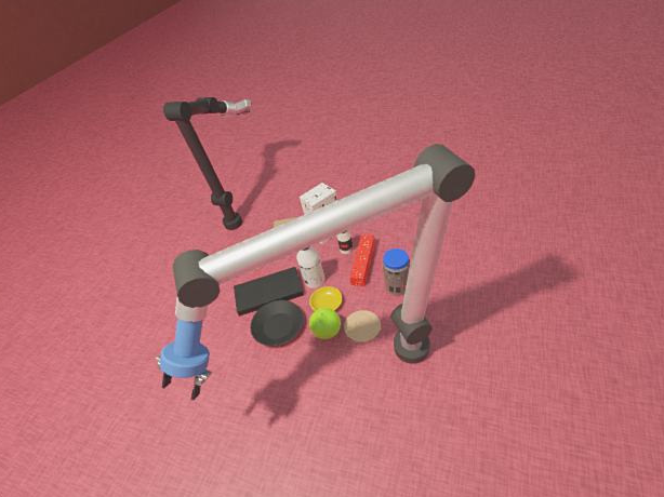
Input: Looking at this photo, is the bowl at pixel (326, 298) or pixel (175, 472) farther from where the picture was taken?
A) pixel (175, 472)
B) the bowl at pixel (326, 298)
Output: B
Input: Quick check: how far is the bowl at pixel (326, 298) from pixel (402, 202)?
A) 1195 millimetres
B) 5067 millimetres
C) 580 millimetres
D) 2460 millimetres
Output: C
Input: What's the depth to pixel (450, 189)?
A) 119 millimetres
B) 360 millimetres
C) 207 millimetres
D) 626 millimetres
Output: D
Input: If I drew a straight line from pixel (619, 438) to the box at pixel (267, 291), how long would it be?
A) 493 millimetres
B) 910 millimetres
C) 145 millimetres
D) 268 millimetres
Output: B
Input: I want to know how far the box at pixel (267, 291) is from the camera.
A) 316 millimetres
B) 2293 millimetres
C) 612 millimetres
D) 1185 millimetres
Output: D
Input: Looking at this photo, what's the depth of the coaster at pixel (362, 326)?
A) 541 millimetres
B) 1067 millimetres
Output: B
